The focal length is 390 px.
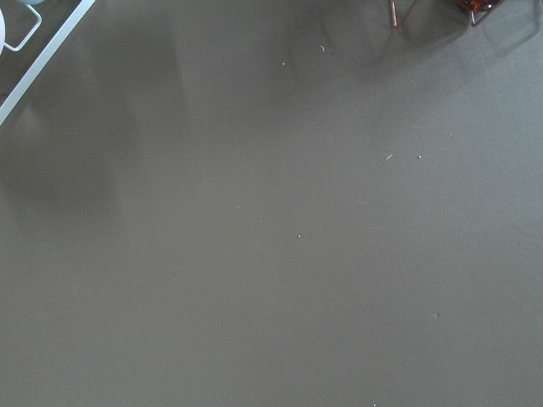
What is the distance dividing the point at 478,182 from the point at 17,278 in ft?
1.555

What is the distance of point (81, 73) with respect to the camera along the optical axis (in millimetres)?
402

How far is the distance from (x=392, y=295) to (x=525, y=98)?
261 mm

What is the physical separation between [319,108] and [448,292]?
0.760ft

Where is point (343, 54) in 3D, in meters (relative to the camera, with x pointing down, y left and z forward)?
(-0.162, -0.076, 0.422)

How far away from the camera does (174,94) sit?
15.98 inches

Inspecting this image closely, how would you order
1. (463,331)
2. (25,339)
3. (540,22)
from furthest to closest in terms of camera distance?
(540,22) → (463,331) → (25,339)

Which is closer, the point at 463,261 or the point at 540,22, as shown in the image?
the point at 463,261

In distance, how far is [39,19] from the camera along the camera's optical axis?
39.7cm

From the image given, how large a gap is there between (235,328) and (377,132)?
248mm

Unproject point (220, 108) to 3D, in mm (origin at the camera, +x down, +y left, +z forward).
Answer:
(-100, 53, 407)

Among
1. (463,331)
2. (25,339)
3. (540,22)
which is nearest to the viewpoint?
(25,339)

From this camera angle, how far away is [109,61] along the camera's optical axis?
1.330ft

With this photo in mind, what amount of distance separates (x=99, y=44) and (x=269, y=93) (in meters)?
0.182

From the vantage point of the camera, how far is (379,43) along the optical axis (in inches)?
16.75

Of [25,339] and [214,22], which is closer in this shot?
[25,339]

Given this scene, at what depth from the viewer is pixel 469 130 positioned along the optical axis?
42.2 centimetres

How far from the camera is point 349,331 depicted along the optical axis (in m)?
0.392

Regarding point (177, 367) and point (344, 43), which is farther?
point (344, 43)

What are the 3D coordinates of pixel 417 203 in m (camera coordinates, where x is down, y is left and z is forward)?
(-0.002, -0.151, 0.410)

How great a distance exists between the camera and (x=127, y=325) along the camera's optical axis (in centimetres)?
38.0

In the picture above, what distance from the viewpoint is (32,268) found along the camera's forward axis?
0.380 metres

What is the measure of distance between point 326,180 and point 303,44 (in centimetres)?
14.8
